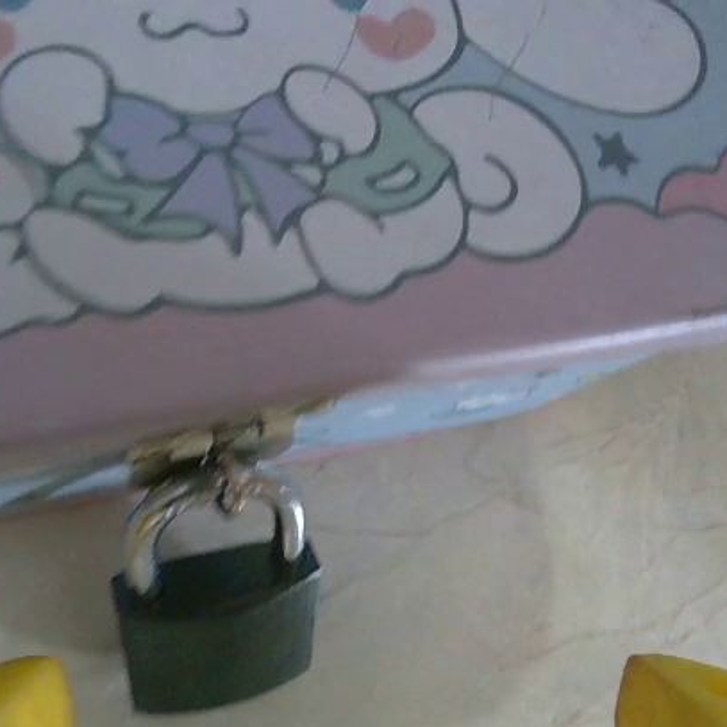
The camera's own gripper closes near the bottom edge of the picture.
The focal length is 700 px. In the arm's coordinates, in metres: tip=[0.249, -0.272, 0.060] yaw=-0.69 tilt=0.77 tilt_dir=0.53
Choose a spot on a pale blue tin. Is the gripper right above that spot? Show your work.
Pale blue tin: pixel (527, 268)
Where the gripper would land: (294, 680)
Gap right in the image ≈ 0.009 m
Gap up in the image ≈ 0.045 m
Image right, in the arm's axes = (cos(yaw), sin(yaw)) = (cos(-0.69), sin(-0.69)) = (0.771, -0.637)
Image up, in the arm's axes = (-sin(yaw), cos(yaw)) = (0.637, 0.771)
Move = gap right * image right + gap up * image up = 0.009 * (0.771, -0.637) + 0.045 * (0.637, 0.771) = (0.036, 0.029) m
New position = tip + move = (0.249, -0.272) + (0.036, 0.029) = (0.285, -0.243) m
Length of the move = sqrt(0.036^2 + 0.029^2) = 0.046 m
Lined up (within 0.02 m)? 0.046 >= 0.02, so no
